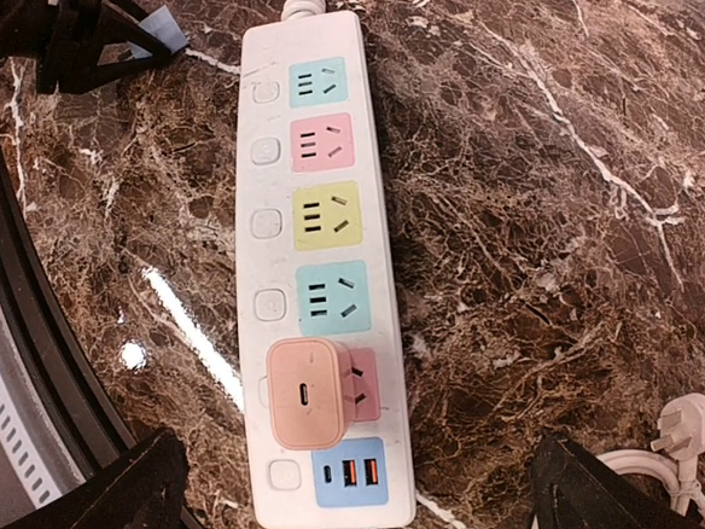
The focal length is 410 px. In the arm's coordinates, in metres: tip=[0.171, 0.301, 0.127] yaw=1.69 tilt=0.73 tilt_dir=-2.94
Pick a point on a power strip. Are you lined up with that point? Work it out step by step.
Power strip: at (315, 283)
Going straight down, the gripper lands at: (376, 416)
Error right in the picture ≈ -0.029 m
Error up in the picture ≈ 0.063 m
Picture right, in the arm's axes = (cos(yaw), sin(yaw)) = (cos(1.69), sin(1.69)) = (-0.119, 0.993)
Picture up, in the arm's axes = (-sin(yaw), cos(yaw)) = (-0.993, -0.119)
Move = error right × picture right + error up × picture up = -0.029 × (-0.119, 0.993) + 0.063 × (-0.993, -0.119) = (-0.059, -0.036) m
New position = tip + move = (0.171, 0.301) + (-0.059, -0.036) = (0.112, 0.265) m
Length of the move = √((-0.059)² + (-0.036)²) = 0.069 m
Lined up (within 0.02 m)? 0.069 ≥ 0.02, so no
